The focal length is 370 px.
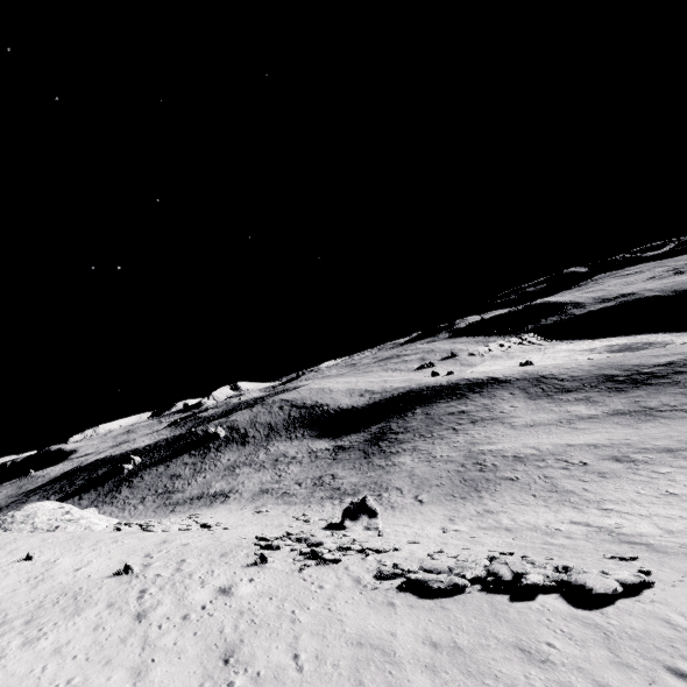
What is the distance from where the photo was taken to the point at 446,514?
98.1 feet

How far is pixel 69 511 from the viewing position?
108 ft

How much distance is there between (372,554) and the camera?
19.8 meters

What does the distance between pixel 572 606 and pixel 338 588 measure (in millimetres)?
8435

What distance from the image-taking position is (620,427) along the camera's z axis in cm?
4237

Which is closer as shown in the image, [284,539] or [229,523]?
[284,539]

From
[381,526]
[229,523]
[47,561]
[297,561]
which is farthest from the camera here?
[229,523]

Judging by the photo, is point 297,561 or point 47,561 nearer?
point 297,561

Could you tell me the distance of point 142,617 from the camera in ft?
46.5

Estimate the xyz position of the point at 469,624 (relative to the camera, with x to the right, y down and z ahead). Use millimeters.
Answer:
(3996, 8971, 12111)

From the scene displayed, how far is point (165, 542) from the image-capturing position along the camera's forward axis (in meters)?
25.0

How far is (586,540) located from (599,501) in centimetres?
701

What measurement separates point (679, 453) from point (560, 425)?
17.6m

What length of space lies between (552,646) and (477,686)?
8.99 ft

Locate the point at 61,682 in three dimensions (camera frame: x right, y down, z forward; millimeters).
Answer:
(-8224, 9909, 10809)

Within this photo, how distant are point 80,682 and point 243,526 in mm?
23407

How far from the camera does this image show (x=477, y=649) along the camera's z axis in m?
11.0

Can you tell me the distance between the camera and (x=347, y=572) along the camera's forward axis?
17.3 metres

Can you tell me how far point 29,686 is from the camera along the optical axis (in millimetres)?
10709

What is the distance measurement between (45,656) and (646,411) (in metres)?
57.1

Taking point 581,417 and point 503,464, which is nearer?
point 503,464

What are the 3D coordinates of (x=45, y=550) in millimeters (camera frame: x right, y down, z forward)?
(-18824, 13146, 23308)

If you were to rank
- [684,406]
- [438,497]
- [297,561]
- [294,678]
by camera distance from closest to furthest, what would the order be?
[294,678]
[297,561]
[438,497]
[684,406]
